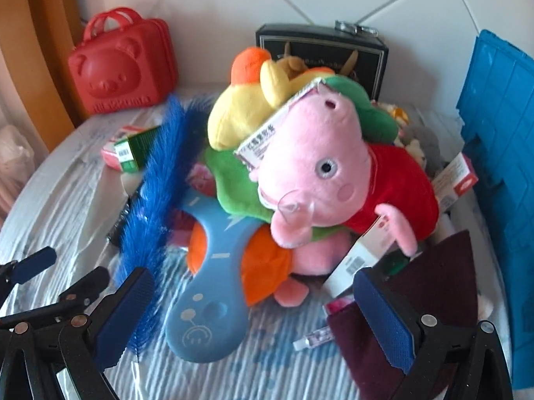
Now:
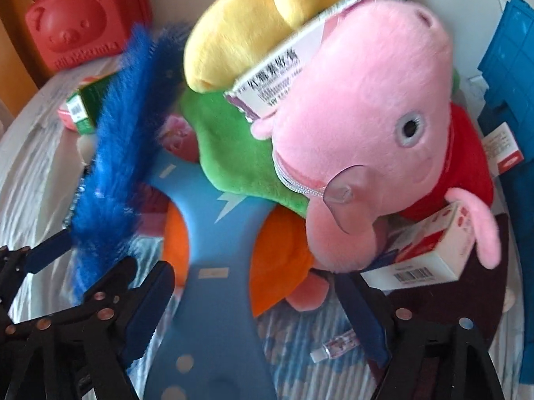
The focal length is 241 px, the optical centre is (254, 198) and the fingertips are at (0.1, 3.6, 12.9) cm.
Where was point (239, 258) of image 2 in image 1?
[237, 249]
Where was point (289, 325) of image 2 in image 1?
[278, 320]
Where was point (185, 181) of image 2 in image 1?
[206, 207]
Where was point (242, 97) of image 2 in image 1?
[244, 154]
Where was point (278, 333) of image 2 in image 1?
[268, 326]
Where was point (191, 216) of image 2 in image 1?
[209, 227]
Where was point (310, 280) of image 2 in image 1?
[293, 283]
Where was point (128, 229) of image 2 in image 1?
[161, 241]
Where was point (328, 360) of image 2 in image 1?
[308, 349]
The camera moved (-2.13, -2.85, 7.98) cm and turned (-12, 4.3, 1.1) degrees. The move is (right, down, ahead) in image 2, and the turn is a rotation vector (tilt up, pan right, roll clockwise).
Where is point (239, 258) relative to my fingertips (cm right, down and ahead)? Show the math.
In image 1: (237, 249)
Lens distortion: small
Without the rotation = (237, 249) rotated by (12, -4.3, -1.1) degrees = (220, 198)
Parallax in y = 198 - 258 = -60 px
Pixels from centre = 198 - 198 = 0 px
Depth = (focal length * move down - pixels from centre * move ahead) / parallax = (241 * (-2.85) - 0 * 7.98) / (-60) = (-686.85 - 0) / (-60) = -686.85 / (-60) = 11.4 cm
Right of the camera = (x - centre x) * depth / focal length = (239 - 254) * 11.4 / 241 = -0.7 cm
Down from the camera = (y - centre y) * depth / focal length = (258 - 198) * 11.4 / 241 = 2.8 cm
From the fingertips = (right, down, depth) - fingertips = (-0.7, 2.8, 11.4) - (0.1, 3.6, 12.9) = (-0.8, -0.8, -1.5) cm
If I closed now, would that point be between the fingertips? maybe
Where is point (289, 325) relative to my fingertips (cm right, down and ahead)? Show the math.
In image 1: (278, 320)
Lens distortion: large, but it has little effect on this depth
Without the rotation = (278, 320) rotated by (12, -4.3, -1.1) degrees = (260, 261)
Parallax in y = 261 - 325 = -64 px
Pixels from centre = 261 - 198 = 63 px
Depth = (focal length * move down - pixels from centre * move ahead) / parallax = (241 * (-2.85) - 63 * 7.98) / (-64) = (-686.85 - 502.74) / (-64) = -1189.59 / (-64) = 18.6 cm
Right of the camera ~ 3.1 cm
Down from the camera ~ 10.9 cm
From the fingertips = (right, down, depth) - fingertips = (3.1, 10.9, 18.6) - (0.1, 3.6, 12.9) = (3.0, 7.3, 5.7) cm
If I closed now, would that point be between the fingertips? no
